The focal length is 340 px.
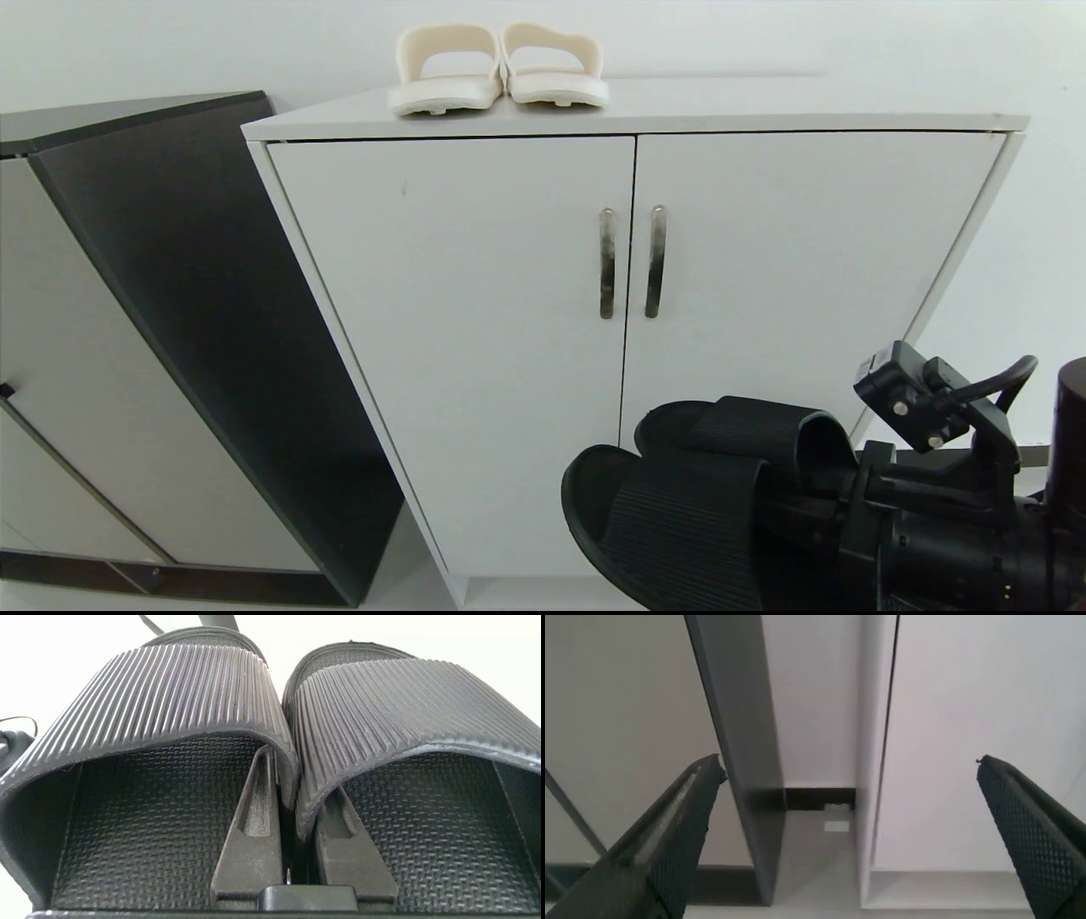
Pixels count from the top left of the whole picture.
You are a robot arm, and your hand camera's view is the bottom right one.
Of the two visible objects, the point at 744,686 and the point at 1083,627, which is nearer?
the point at 1083,627

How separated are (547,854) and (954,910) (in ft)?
2.166

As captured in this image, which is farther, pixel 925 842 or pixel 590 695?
pixel 925 842

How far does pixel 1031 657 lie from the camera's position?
29.2cm

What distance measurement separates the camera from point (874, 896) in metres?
0.587

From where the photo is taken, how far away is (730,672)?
385 mm

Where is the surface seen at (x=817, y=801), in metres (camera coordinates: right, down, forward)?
(0.005, 0.075, 0.751)

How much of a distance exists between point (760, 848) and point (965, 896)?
0.361m

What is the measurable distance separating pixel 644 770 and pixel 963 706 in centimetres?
35.3

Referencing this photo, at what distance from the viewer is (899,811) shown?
0.424 metres

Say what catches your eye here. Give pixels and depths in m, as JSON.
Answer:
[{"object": "white cabinet", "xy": [993, 742], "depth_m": 0.353}]

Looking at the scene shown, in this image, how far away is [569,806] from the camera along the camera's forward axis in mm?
445

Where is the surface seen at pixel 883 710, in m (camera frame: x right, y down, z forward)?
(0.066, -0.055, 0.339)

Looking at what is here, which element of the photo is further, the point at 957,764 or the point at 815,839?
the point at 815,839

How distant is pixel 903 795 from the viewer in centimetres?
40.7

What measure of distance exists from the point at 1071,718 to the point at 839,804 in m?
0.487

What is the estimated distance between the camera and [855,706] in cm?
61.0

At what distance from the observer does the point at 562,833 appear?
48.2cm
